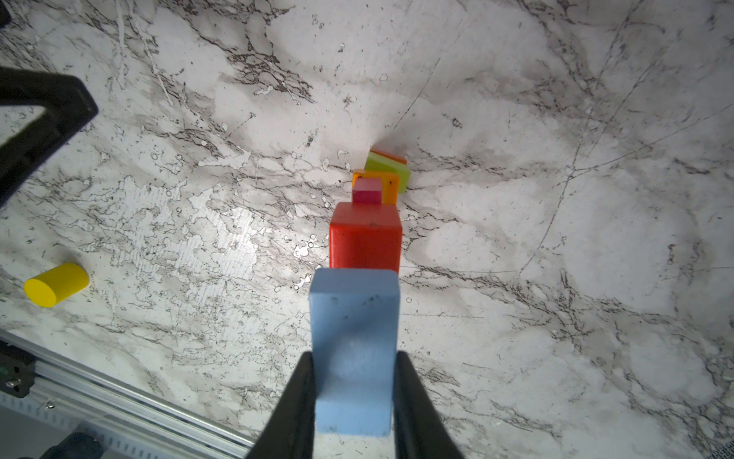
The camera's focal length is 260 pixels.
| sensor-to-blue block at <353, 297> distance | 78 millimetres |
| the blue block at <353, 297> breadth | 27 millimetres |
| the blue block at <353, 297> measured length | 57 millimetres |
